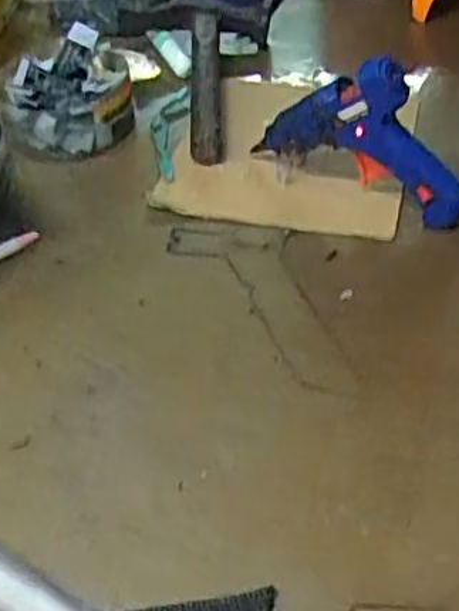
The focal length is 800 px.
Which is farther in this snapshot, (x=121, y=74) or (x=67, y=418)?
(x=121, y=74)

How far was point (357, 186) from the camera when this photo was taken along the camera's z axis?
1.722 ft

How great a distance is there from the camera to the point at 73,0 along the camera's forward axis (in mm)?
705

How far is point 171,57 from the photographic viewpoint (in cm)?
66.5

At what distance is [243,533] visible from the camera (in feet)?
1.19

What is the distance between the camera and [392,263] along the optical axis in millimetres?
479

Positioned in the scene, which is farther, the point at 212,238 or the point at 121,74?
the point at 121,74

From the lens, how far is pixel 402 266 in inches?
18.75

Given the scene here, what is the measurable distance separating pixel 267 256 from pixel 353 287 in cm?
5.7

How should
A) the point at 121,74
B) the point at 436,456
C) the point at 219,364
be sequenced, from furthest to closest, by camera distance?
1. the point at 121,74
2. the point at 219,364
3. the point at 436,456

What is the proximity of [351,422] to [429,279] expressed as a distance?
0.11 meters

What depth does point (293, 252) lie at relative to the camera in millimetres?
490

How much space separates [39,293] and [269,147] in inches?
7.20

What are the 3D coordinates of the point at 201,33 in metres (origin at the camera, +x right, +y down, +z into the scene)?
(-0.023, -0.220, 0.663)

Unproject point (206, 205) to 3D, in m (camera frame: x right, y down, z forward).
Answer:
(-0.015, -0.064, 0.523)

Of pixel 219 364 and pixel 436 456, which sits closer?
pixel 436 456

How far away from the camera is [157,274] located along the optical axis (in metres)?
0.49

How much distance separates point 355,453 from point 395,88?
0.21m

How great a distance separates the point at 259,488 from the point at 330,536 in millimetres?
40

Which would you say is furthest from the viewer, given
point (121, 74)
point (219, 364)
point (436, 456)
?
point (121, 74)

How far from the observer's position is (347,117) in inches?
18.88

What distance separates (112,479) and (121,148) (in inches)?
11.01

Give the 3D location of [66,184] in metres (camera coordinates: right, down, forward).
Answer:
(-0.116, -0.086, 0.574)
